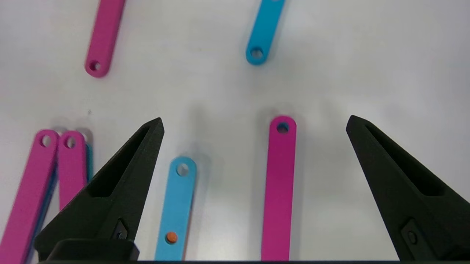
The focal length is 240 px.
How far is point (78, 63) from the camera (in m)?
0.20
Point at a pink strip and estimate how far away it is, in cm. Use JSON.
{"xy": [279, 191], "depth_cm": 16.9}
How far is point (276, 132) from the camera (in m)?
0.17
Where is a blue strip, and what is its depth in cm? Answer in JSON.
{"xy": [176, 209], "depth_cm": 17.3}
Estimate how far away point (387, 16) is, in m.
0.19
